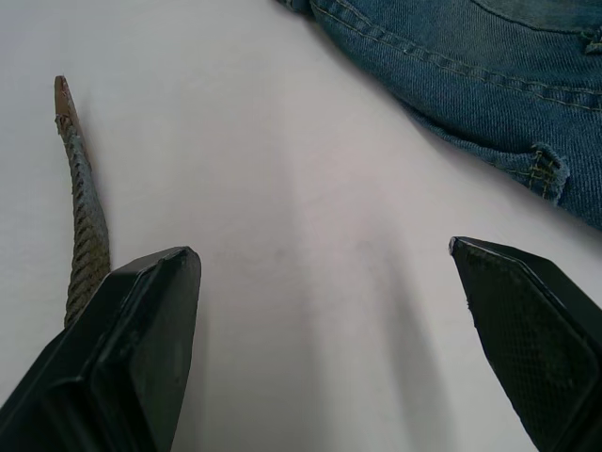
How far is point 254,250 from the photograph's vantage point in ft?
0.534

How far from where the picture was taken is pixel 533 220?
6.70 inches

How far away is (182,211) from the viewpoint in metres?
0.171

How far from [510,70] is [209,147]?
6.50 inches

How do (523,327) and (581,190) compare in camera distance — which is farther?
(581,190)

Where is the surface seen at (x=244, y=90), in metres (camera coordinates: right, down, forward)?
(-0.032, -0.076, 0.210)

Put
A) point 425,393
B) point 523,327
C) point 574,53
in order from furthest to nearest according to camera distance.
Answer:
point 574,53, point 425,393, point 523,327

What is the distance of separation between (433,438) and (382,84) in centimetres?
18.0

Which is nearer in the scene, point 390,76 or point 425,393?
point 425,393

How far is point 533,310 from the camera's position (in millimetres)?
67

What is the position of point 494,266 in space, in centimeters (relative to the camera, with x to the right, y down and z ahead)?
(4.2, 0.9, 8.0)

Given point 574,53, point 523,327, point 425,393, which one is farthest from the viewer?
point 574,53

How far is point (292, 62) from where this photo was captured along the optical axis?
0.733 ft

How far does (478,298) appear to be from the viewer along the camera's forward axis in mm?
89

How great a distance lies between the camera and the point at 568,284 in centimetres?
6.7

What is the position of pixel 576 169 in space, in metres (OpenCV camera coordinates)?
(0.125, -0.025, 0.165)

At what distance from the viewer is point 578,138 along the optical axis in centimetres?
16.9

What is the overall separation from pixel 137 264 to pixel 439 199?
14.4 cm

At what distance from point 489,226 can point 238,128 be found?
0.438ft

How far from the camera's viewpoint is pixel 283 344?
0.475 feet

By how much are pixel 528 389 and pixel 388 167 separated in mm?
132

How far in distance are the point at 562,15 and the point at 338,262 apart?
19.0 centimetres
